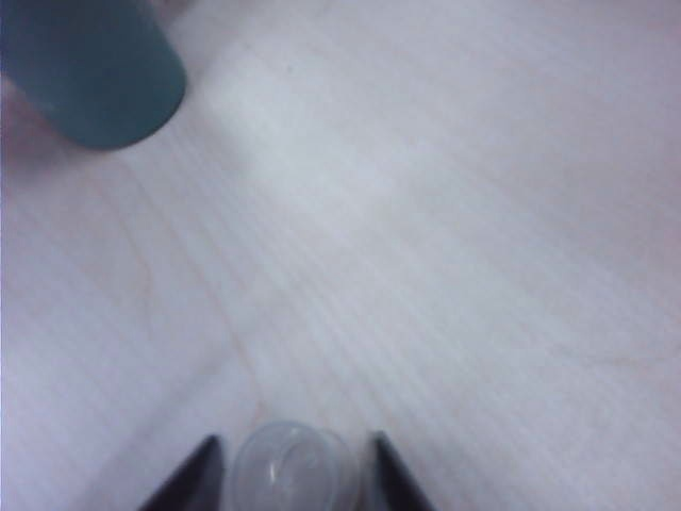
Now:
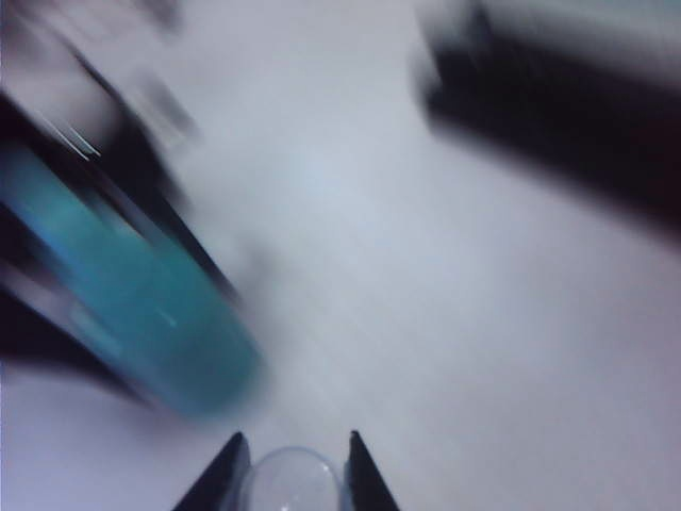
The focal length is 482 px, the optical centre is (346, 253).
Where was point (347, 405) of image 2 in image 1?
[293, 131]
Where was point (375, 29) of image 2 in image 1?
out of view
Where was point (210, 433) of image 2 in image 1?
[105, 171]
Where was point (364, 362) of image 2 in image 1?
[317, 82]
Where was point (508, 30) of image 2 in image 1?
out of view
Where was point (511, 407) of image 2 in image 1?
[512, 120]
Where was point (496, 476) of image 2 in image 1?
[489, 197]
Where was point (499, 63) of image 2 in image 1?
out of view
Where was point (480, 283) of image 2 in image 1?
out of view
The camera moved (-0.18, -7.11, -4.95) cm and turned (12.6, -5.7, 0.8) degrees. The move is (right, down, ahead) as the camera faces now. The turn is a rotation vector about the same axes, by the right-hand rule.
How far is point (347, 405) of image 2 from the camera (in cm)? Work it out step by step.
Match in image 1: (293, 131)
Lens distortion: small
Corrected for the turn = (293, 131) rotated by (-12.6, 5.7, -0.8) degrees = (341, 240)
Shift in y = 240 − 405 = -165 px
Pixels from centre = 240 − 253 = -13 px
Depth = (focal length × move down − pixels from centre × move ahead) / shift = (482 × (-7.11) − (-13) × (-4.95)) / (-165) = (-3427.02 − 64.35) / (-165) = -3491.37 / (-165) = 21.2 cm
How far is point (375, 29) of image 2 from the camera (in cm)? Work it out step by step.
Match in image 1: out of view, so can't triangulate
Estimated depth ≈ 38.9 cm
